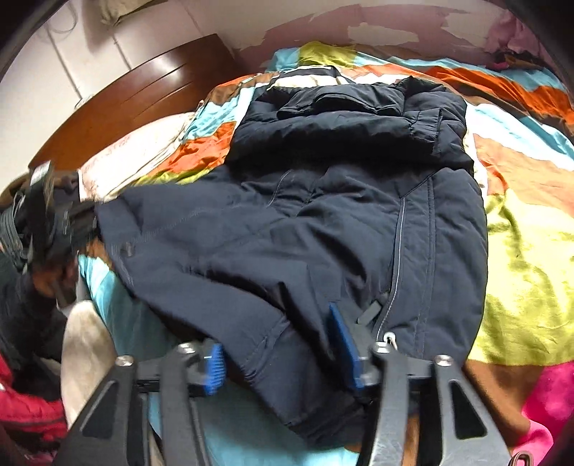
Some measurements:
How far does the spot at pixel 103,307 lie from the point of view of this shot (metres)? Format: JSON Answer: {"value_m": 0.304}
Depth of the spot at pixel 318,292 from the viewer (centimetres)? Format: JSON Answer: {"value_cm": 15.0}
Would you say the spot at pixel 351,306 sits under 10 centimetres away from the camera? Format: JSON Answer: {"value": false}
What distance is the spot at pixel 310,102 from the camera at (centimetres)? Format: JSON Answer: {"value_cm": 36.6}
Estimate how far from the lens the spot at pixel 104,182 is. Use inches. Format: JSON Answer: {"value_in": 21.9}
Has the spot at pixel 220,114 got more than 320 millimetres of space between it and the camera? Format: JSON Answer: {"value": true}
